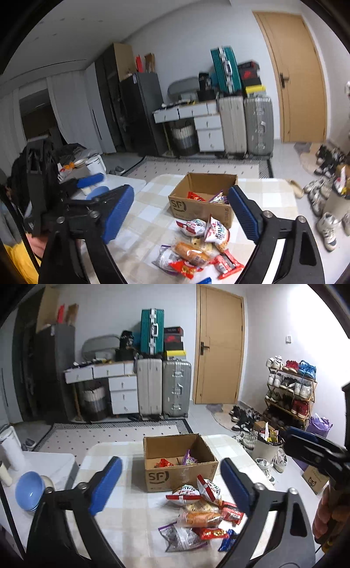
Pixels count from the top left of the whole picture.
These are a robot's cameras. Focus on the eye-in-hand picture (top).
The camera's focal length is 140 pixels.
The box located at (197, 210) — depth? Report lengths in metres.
0.41 m.
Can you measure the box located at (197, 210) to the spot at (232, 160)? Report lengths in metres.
1.67 m.
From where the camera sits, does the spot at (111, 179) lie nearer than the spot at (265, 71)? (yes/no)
Yes.
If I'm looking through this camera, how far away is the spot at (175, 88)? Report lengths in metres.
2.38 m.
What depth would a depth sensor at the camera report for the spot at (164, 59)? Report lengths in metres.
2.30 m.
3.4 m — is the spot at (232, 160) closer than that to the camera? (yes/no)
Yes.
